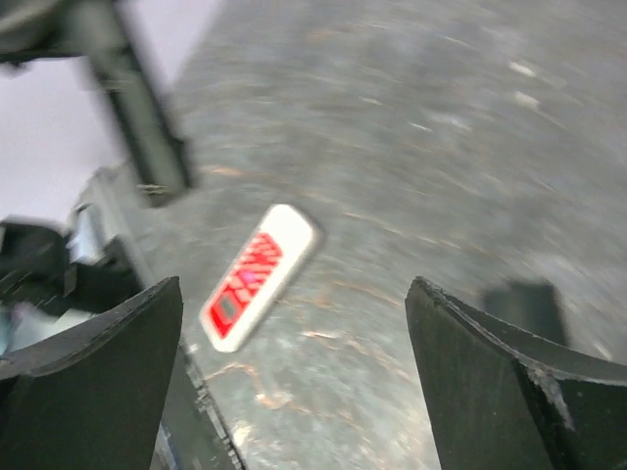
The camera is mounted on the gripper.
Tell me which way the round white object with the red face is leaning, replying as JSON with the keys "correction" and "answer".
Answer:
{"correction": "The white object with the red face is not round; it is long and narrow with rounded ends.", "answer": "It lies flat on the surface, slanting from lower left to upper right."}
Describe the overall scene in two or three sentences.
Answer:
A wrist or gripper camera looks down at a mottled grey, stone-like surface, with two dark gripper fingers at the bottom corners. A slim white object with a red, patterned face lies near the middle, and a dark object is partly hidden behind the right finger. Blurry dark equipment and a pale background appear on the left.
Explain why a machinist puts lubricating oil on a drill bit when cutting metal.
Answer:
The oil reduces friction and heat, which helps the bit cut cleanly and last longer.
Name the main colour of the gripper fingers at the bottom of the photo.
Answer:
Dark grey or black
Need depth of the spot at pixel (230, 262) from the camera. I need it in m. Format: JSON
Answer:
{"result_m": 0.413}
